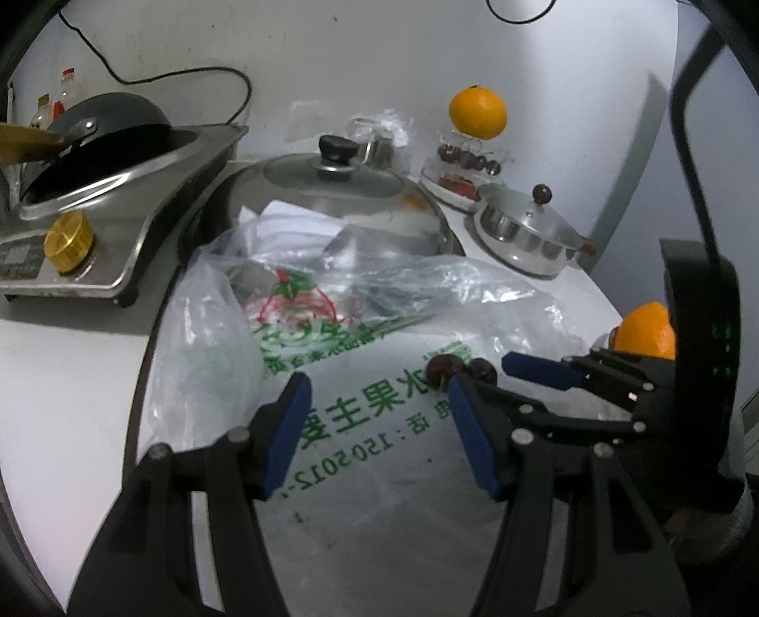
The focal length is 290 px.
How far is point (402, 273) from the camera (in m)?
0.191
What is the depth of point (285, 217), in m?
0.174
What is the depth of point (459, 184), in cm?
44.2
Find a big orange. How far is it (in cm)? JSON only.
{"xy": [478, 114], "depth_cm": 34.9}
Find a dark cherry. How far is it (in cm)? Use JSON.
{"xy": [441, 367], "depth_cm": 18.7}
